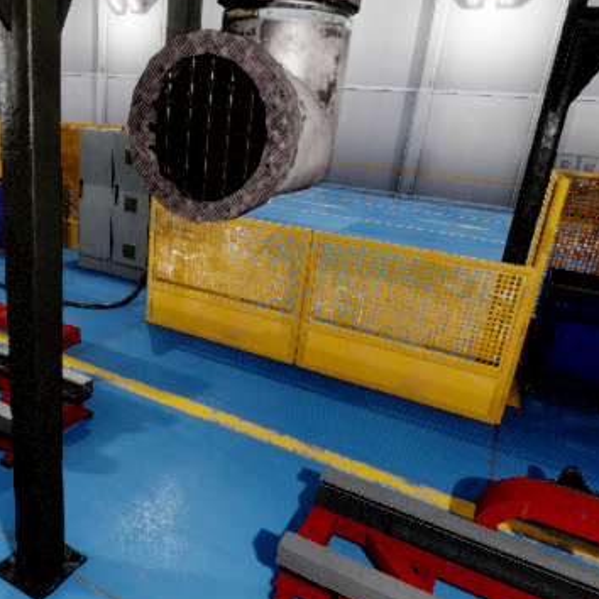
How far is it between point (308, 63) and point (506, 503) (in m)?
2.73

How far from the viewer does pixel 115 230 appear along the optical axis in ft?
26.1

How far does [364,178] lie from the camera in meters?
23.6

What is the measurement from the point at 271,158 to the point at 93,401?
146 inches

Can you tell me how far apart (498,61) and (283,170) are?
22.1 metres

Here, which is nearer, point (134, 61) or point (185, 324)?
point (185, 324)

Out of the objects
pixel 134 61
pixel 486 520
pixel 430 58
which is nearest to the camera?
pixel 486 520

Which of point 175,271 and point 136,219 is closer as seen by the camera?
point 175,271

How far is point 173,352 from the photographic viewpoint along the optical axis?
5853mm

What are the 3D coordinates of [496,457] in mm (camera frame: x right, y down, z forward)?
(1593, 1326, 4910)

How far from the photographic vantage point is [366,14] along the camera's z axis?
2198 centimetres

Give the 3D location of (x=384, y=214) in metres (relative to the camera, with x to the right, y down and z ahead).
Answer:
(2.55, -2.70, 17.89)

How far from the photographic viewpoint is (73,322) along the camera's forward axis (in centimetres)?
623

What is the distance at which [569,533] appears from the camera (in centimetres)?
341

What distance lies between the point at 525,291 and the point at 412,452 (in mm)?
1700

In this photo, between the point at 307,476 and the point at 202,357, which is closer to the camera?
the point at 307,476

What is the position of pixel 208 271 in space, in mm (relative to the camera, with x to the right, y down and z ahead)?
(-1069, -320, 6157)

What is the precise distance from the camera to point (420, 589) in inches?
123

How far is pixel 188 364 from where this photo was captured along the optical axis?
5.64 meters

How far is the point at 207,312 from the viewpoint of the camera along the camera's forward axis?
6.29 meters

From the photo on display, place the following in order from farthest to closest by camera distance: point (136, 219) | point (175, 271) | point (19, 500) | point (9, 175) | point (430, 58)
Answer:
point (430, 58)
point (136, 219)
point (175, 271)
point (19, 500)
point (9, 175)

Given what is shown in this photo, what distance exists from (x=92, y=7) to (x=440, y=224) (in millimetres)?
21068

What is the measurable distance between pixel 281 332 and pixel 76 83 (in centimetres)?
2699
